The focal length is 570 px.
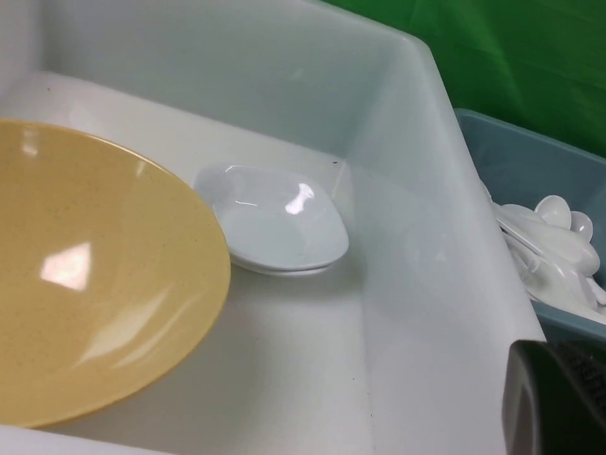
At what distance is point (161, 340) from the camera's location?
30.4 cm

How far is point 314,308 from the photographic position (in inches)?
17.03

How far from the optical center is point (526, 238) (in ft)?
1.785

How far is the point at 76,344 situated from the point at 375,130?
0.340 meters

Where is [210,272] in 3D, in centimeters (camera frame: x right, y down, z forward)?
(-5.1, 2.5, 32.0)

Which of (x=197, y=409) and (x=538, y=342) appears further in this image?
(x=197, y=409)

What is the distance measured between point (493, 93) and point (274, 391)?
400mm

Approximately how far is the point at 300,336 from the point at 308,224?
10.5 cm

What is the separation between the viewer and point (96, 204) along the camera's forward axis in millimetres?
368

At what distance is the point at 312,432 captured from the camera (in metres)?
0.349

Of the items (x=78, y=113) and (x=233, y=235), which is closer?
(x=233, y=235)

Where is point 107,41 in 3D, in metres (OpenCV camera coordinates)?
(-0.183, -0.175, 0.553)

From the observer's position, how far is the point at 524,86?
584 millimetres

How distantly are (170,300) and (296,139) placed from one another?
32.0 centimetres

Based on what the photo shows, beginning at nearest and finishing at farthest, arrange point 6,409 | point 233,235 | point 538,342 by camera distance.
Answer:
point 538,342 → point 6,409 → point 233,235

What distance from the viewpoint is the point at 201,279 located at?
32.2 centimetres

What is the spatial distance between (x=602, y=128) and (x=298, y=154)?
12.96 inches

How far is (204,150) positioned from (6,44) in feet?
0.597

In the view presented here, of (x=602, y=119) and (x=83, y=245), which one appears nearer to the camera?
(x=83, y=245)

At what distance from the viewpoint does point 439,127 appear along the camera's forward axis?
41.4 centimetres

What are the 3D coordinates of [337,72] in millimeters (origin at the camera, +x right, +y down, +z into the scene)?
(34, -153, 566)

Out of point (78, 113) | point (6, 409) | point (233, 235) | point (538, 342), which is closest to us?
point (538, 342)

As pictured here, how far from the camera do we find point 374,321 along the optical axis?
41.0 centimetres
